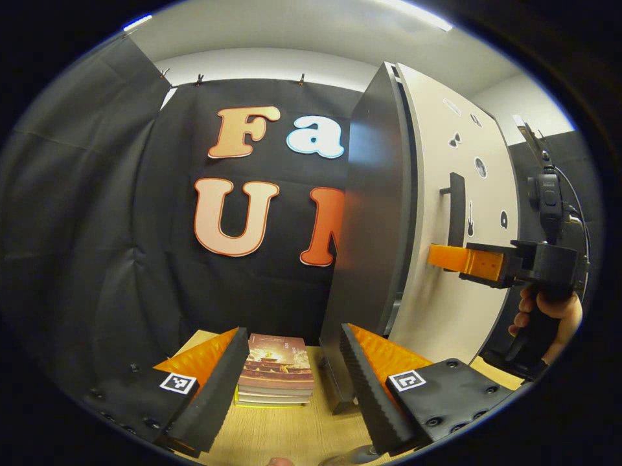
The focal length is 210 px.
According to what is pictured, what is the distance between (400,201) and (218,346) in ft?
0.983

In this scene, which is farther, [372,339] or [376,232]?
[376,232]

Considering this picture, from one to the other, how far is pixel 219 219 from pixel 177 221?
0.595 ft

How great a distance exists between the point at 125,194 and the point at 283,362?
0.862 m

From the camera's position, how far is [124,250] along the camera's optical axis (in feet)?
1.792

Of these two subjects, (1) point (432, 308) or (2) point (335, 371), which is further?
(2) point (335, 371)

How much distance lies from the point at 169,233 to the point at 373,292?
0.749 meters

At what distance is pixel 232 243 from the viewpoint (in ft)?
2.276

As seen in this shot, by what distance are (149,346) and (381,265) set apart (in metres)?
0.992

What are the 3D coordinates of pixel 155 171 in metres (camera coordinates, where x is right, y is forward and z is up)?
(-0.611, 0.623, 0.286)

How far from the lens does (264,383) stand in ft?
1.081

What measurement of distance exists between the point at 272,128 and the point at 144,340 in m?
1.178

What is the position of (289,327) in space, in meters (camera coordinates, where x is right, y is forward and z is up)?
(-0.073, 0.709, -0.410)

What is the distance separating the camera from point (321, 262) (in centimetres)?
71.4

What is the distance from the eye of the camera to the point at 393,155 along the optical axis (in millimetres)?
317

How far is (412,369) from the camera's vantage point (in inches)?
2.94

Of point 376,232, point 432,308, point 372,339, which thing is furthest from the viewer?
point 376,232

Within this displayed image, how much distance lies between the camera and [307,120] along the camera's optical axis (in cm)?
77.3

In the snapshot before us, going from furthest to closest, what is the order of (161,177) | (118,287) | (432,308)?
1. (161,177)
2. (118,287)
3. (432,308)

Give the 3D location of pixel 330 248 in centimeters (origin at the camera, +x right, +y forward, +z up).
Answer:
(6.9, 71.7, -6.3)

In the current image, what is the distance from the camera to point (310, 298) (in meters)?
0.710

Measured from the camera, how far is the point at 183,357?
0.080 m

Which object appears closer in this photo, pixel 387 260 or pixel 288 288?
pixel 387 260
